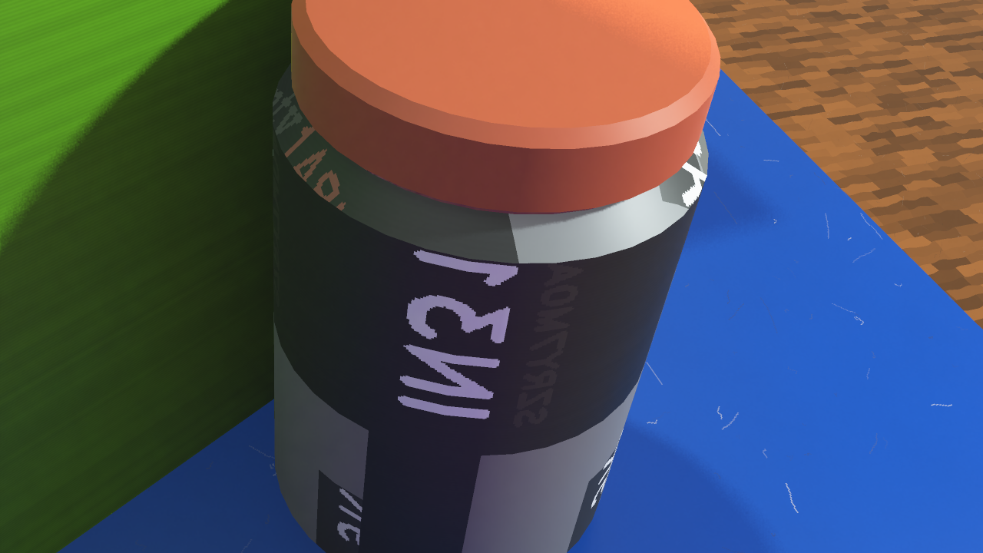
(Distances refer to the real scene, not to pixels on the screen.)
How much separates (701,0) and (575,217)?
1.726 metres

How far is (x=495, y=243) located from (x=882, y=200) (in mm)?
1381

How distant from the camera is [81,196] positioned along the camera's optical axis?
17.2 cm

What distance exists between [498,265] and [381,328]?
24 mm

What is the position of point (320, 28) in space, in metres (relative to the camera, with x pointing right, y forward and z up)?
(-0.025, 0.156, 0.036)

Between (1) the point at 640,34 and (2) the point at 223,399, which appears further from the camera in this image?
(2) the point at 223,399

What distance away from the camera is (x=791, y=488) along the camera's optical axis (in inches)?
9.91

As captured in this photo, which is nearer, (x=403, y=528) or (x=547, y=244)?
(x=547, y=244)

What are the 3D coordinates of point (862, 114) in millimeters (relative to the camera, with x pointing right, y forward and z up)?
(543, 1588, 238)

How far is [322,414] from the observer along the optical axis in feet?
0.625

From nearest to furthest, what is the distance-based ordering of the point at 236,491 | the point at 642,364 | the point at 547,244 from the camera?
the point at 547,244, the point at 642,364, the point at 236,491

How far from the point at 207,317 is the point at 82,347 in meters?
0.029

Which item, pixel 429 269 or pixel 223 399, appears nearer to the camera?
pixel 429 269

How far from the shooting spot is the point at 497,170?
0.482 ft

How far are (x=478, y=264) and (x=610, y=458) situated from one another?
7.5cm

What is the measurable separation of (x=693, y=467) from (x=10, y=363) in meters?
0.150

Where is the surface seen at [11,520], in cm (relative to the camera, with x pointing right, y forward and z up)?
(-8.8, 19.9, -4.5)

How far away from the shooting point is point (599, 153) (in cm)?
14.8

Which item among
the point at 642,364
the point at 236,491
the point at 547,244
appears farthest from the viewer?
the point at 236,491

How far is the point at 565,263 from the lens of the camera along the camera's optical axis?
156 mm

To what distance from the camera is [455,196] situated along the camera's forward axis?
5.93 inches

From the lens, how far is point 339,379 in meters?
0.181

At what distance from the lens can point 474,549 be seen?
203mm
